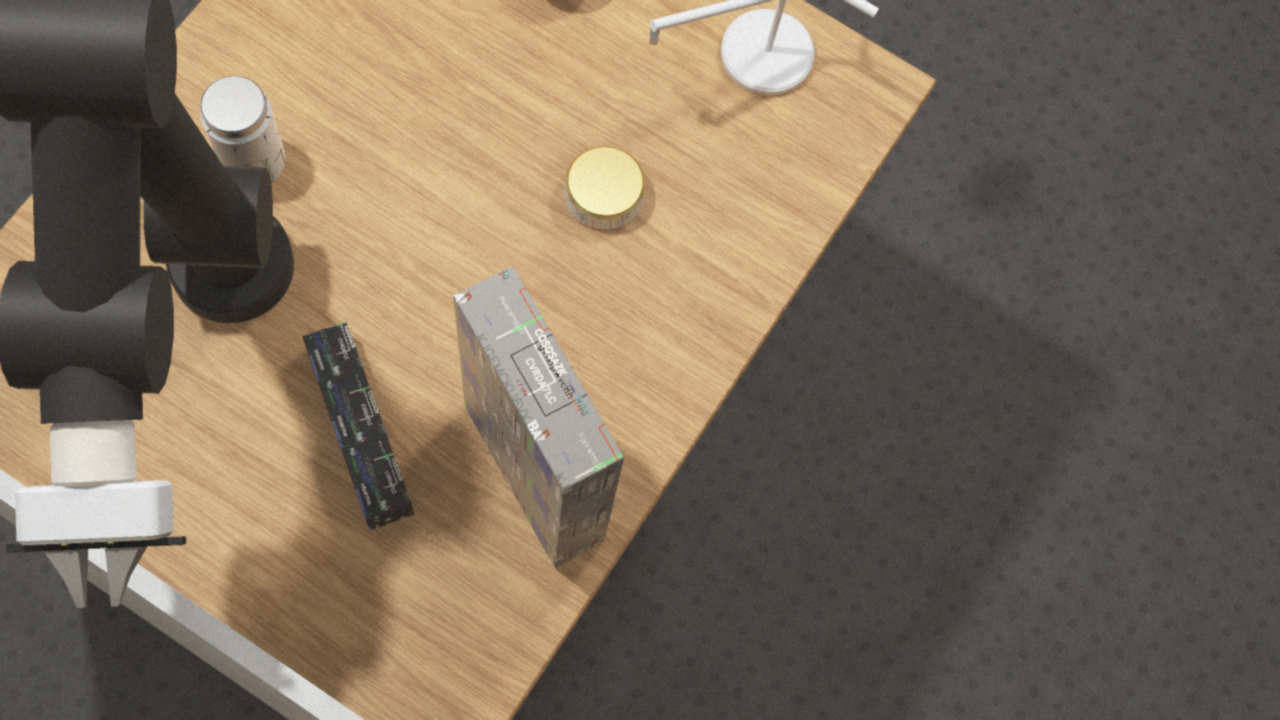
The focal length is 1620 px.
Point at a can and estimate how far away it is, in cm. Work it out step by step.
Position in the image: (604, 187)
Edge pixels: (605, 146), (605, 229)
Span in the image = 229 - 146 = 83 px
Real span ≈ 9.0 cm
Distance from the camera = focal length * real span / span in the image = 1620 * 9.0 / 83 = 175.7 cm
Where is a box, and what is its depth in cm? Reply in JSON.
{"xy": [536, 417], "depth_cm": 131.7}
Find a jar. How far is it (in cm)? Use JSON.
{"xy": [242, 125], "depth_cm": 158.7}
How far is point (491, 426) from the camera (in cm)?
152.5
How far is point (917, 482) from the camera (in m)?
2.591
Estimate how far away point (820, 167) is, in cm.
176.2
